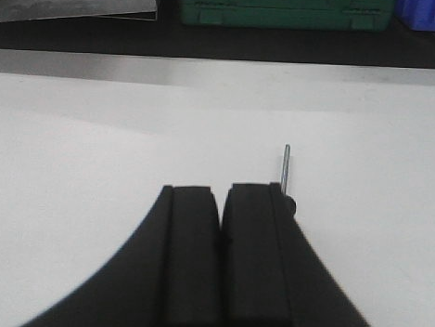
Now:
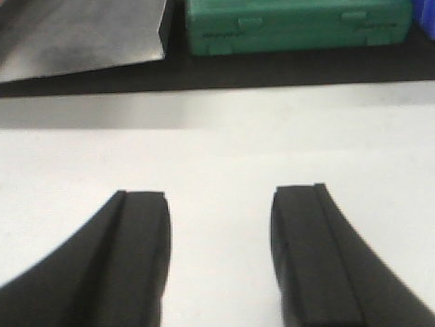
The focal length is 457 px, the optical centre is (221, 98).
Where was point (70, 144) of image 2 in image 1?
[54, 88]
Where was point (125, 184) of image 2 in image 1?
[105, 123]
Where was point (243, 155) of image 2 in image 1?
[226, 108]
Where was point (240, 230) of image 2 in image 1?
[219, 165]
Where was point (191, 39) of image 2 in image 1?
[183, 6]
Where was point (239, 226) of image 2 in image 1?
[218, 161]
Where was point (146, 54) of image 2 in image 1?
[138, 7]
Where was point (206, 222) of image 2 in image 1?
[185, 156]
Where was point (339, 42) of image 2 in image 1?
[325, 22]
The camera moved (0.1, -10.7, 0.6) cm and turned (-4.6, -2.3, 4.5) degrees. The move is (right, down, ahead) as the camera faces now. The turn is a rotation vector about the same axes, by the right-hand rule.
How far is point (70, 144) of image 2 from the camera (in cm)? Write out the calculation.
In image 1: (54, 88)
Lens distortion: small
With the camera's turn undone = (54, 88) rotated by (4.6, 2.3, -4.5) degrees = (72, 64)
Shift in y = 64 - 144 = -80 px
Pixels from centre = 64 - 98 = -34 px
Depth = (focal length × move down - pixels from centre × move ahead) / shift = (457 × (-10.7) - (-34) × 0.6) / (-80) = (-4889.9 - (-20.4)) / (-80) = -4869.5 / (-80) = 60.9 cm
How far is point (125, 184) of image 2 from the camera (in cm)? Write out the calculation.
In image 1: (105, 123)
Lens distortion: small
With the camera's turn undone = (105, 123) rotated by (4.6, 2.3, -4.5) degrees = (125, 94)
Shift in y = 94 - 184 = -90 px
Pixels from centre = 94 - 98 = -4 px
Depth = (focal length × move down - pixels from centre × move ahead) / shift = (457 × (-10.7) - (-4) × 0.6) / (-90) = (-4889.9 - (-2.4)) / (-90) = -4887.5 / (-90) = 54.3 cm
